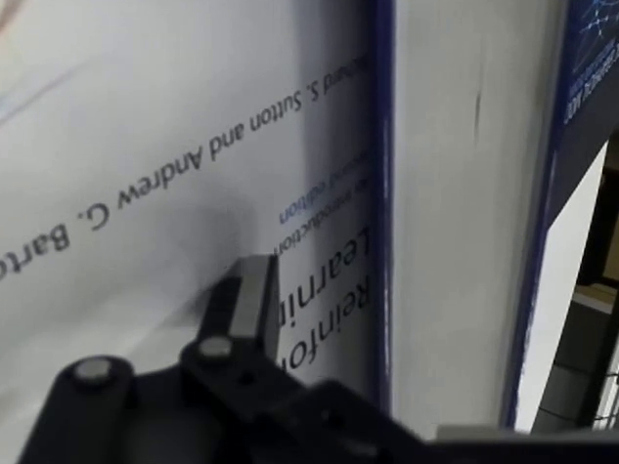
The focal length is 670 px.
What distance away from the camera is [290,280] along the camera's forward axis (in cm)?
17.5

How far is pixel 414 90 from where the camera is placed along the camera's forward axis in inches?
5.24

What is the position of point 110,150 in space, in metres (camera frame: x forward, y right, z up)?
(0.113, -0.033, 0.014)

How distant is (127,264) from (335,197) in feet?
0.234

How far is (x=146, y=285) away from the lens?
13.1 cm

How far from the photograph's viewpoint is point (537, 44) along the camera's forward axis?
12.0 cm

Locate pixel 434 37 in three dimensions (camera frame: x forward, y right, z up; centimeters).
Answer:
(12.6, 2.4, 3.7)

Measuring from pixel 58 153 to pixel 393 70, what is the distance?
0.215ft

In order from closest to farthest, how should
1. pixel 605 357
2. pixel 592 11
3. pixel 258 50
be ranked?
pixel 258 50
pixel 592 11
pixel 605 357

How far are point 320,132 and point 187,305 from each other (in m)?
0.054

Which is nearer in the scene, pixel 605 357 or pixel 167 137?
pixel 167 137

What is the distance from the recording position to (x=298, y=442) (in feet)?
0.294

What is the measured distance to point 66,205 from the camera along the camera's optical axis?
0.359ft

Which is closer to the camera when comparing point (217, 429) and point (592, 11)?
point (217, 429)

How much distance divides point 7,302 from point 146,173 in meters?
0.032

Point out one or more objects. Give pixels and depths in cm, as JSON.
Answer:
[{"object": "white book", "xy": [101, 90], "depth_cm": 10.7}]

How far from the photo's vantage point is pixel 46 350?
11.6 centimetres

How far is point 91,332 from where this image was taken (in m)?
0.123
